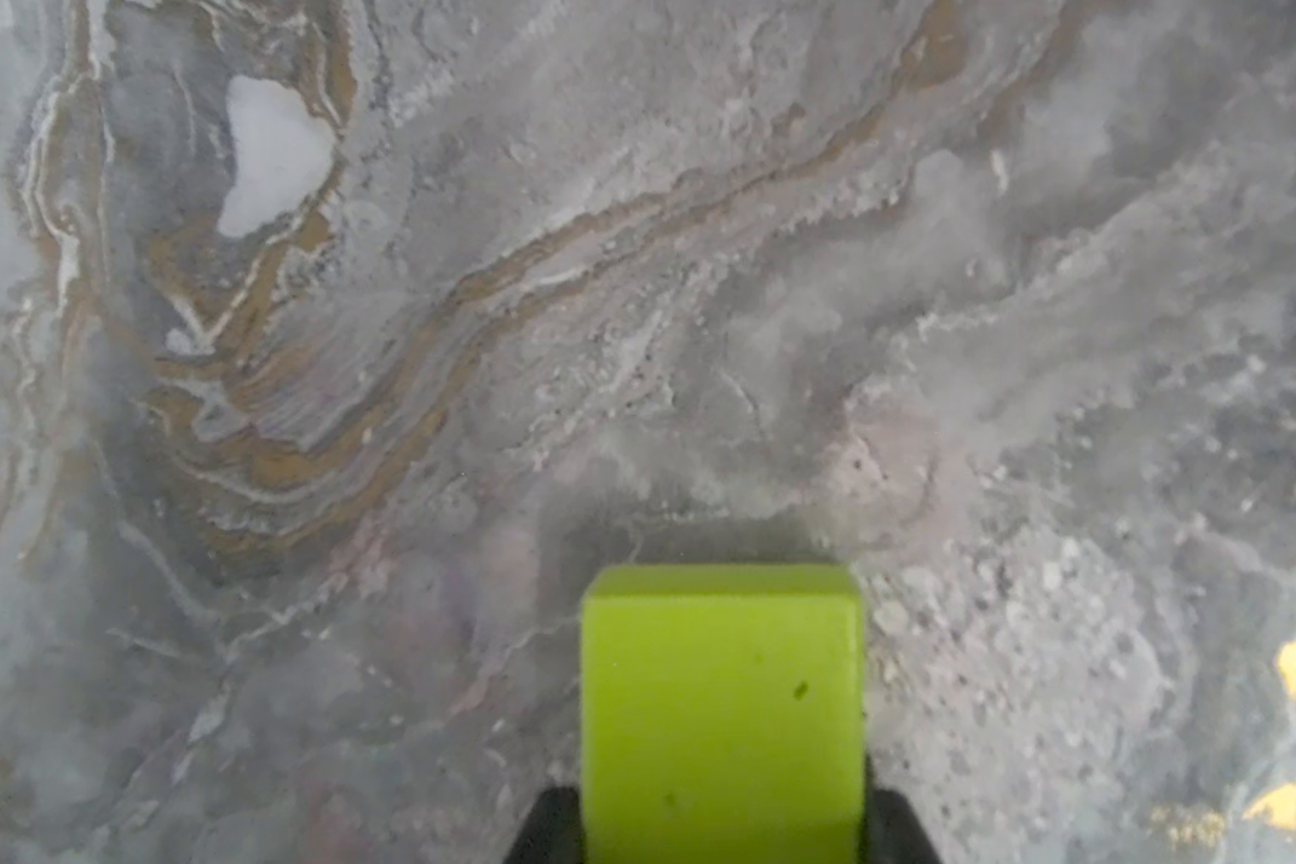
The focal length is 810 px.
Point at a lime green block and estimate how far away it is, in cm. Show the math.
Position in the image: (719, 655)
Endpoints: (587, 857), (857, 855)
Size in pixels = √((857 − 587)² + (857 − 855)²) = 270 px
Real size ≈ 2.7 cm
Depth = focal length × real size / size in pixels = 810 × 2.7 / 270 = 8.1 cm
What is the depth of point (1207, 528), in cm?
8.8
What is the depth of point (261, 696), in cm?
11.0
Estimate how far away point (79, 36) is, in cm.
11.4
